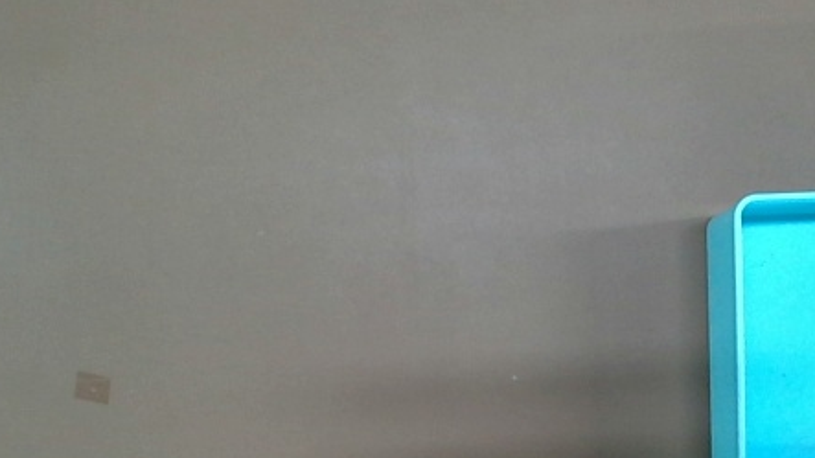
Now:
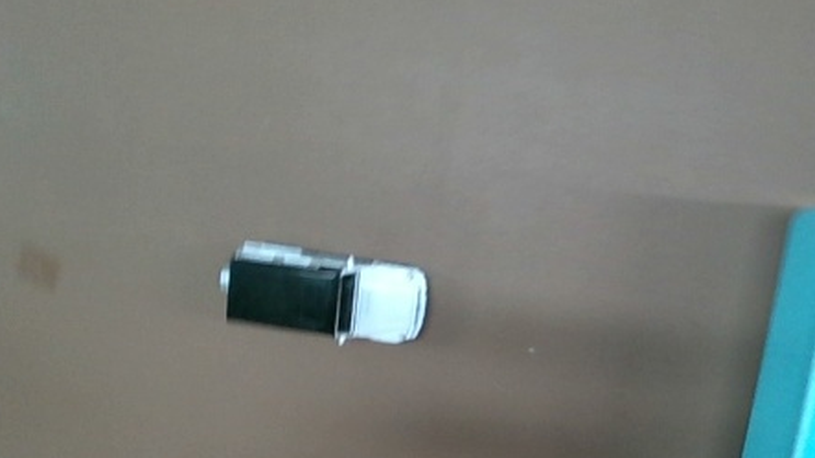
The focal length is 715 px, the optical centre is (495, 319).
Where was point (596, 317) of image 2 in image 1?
[562, 339]
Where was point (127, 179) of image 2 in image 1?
[155, 300]
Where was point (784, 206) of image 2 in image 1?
[699, 218]
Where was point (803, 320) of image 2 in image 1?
[726, 308]
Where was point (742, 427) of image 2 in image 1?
[705, 409]
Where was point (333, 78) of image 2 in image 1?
[309, 186]
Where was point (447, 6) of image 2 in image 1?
[390, 112]
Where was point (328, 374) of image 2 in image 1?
[347, 430]
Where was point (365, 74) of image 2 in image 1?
[334, 178]
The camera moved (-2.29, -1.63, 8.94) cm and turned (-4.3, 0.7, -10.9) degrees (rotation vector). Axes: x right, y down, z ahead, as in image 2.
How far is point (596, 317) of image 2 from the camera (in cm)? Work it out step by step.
Match in image 1: (562, 339)
Lens distortion: small
Corrected for the turn = (562, 339) rotated by (4.3, -0.7, 10.9) degrees = (553, 297)
Disparity in x = 553 − 596 = -43 px
Pixels from centre = 553 − 495 = 58 px
Depth = (focal length × move right − pixels from centre × move ahead) / disparity = (715 × (-2.29) − 58 × 8.94) / (-43) = (-1637.35 − 518.52) / (-43) = -2155.87 / (-43) = 50.1 cm
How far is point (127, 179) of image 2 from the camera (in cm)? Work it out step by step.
Match in image 1: (155, 300)
Lens distortion: small
Corrected for the turn = (155, 300) rotated by (4.3, -0.7, 10.9) degrees = (156, 180)
Disparity in x = 156 − 127 = 29 px
Pixels from centre = 156 − 495 = -339 px
Depth = (focal length × move right − pixels from centre × move ahead) / disparity = (715 × (-2.29) − (-339) × 8.94) / 29 = (-1637.35 − (-3030.66)) / 29 = 1393.31 / 29 = 48.0 cm
